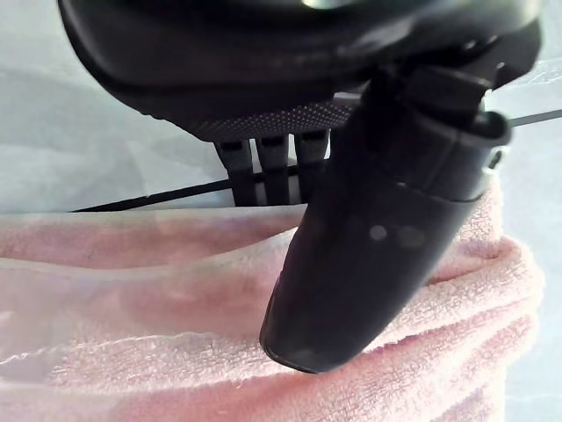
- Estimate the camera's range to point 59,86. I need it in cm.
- About 17.1 centimeters
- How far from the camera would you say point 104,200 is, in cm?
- About 18.1 centimeters
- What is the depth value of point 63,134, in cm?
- About 17.6 centimeters
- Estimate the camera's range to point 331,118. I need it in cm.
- About 7.1 centimeters
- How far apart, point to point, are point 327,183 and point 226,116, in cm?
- About 2.8 centimeters
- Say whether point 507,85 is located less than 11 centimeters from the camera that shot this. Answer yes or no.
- No
